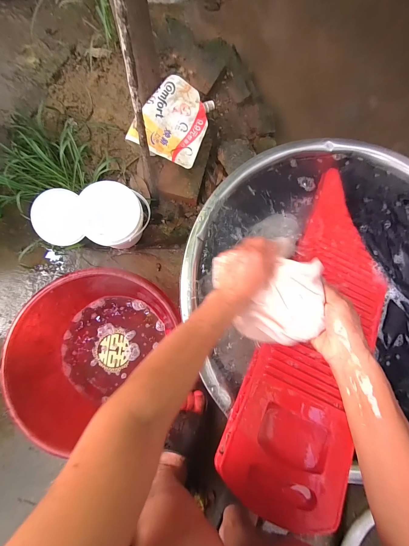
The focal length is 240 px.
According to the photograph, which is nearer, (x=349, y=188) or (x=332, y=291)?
(x=332, y=291)

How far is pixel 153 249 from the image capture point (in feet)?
2.06

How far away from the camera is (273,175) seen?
1.721 feet

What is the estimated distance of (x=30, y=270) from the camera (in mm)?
617

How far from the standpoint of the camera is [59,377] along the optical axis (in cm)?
58.0

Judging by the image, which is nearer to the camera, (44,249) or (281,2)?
(44,249)

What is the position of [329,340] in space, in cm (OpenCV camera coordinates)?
(17.2, 9.3, 33.2)

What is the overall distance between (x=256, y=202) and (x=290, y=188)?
90 millimetres

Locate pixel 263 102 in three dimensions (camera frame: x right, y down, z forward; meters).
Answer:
(0.168, -0.482, 0.680)

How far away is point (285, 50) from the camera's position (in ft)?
3.29

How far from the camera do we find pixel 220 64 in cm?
66.1

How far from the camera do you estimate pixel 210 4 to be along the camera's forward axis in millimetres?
767

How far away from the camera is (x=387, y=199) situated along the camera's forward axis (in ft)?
1.73

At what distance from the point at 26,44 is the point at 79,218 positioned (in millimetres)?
659

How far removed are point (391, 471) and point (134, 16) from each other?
2.537 ft

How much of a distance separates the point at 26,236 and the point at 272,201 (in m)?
0.63

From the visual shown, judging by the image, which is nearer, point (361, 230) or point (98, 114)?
point (361, 230)

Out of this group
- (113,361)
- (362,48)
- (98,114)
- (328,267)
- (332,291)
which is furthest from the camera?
(362,48)

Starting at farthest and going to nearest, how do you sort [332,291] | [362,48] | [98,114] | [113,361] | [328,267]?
[362,48] > [98,114] > [113,361] > [328,267] > [332,291]

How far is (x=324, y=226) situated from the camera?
0.51 meters

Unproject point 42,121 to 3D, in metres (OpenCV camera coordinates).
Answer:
(-0.433, -0.406, 0.644)

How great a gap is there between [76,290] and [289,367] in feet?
1.70

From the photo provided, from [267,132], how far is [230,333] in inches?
22.64
